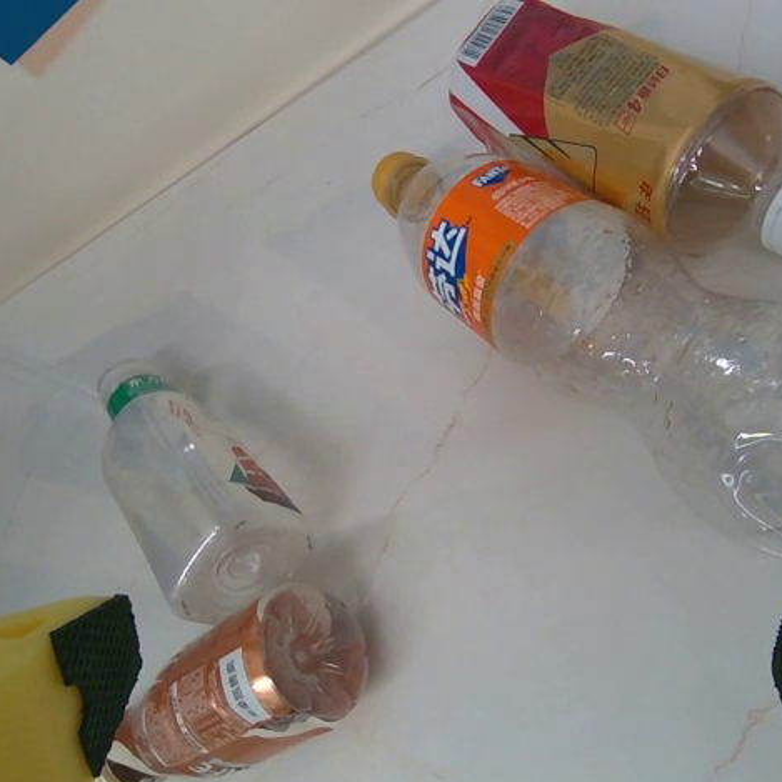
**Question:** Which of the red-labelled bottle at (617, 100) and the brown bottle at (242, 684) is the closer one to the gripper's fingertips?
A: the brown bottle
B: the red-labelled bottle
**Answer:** A

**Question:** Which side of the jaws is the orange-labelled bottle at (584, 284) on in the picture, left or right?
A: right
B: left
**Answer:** A

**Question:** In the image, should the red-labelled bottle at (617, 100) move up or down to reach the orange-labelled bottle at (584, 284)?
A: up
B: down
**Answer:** B

